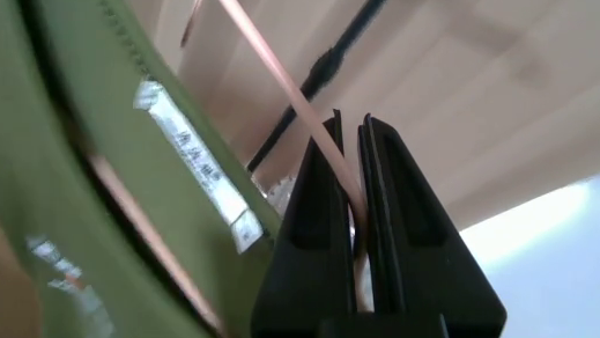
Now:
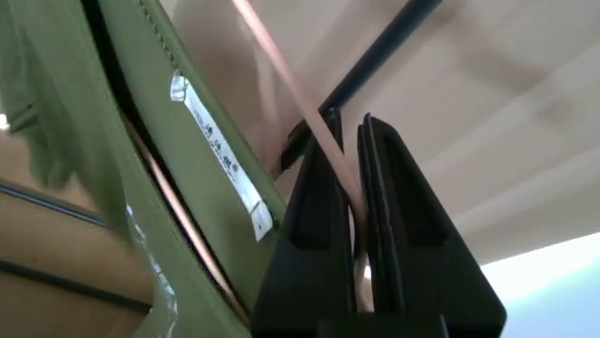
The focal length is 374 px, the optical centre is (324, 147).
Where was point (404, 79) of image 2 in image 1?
[400, 42]
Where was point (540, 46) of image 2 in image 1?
[516, 10]
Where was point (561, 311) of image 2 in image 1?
[541, 260]
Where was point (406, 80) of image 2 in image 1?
[402, 43]
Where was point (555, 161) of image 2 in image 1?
[533, 119]
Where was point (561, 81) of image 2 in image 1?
[535, 42]
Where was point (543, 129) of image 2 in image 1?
[522, 88]
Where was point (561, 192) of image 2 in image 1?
[540, 149]
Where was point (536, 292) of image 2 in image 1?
[520, 245]
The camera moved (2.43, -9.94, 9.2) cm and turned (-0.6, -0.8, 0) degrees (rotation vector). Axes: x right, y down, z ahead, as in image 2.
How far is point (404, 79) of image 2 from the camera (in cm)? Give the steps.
In image 1: (400, 42)
Lens distortion: small
Without the rotation = (400, 42) rotated by (0.6, 0.8, 0) degrees = (406, 37)
Parallax in y = 37 − 79 = -42 px
Pixels from centre = 37 − 147 = -110 px
Depth = (focal length × move down − pixels from centre × move ahead) / parallax = (374 × (-9.94) − (-110) × 9.2) / (-42) = (-3717.56 − (-1012)) / (-42) = -2705.56 / (-42) = 64.4 cm
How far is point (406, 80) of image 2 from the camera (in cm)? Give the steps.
In image 1: (402, 43)
Lens distortion: small
Without the rotation = (402, 43) rotated by (0.6, 0.8, 0) degrees = (408, 38)
Parallax in y = 38 − 80 = -42 px
Pixels from centre = 38 − 147 = -109 px
Depth = (focal length × move down − pixels from centre × move ahead) / parallax = (374 × (-9.94) − (-109) × 9.2) / (-42) = (-3717.56 − (-1002.8)) / (-42) = -2714.76 / (-42) = 64.6 cm
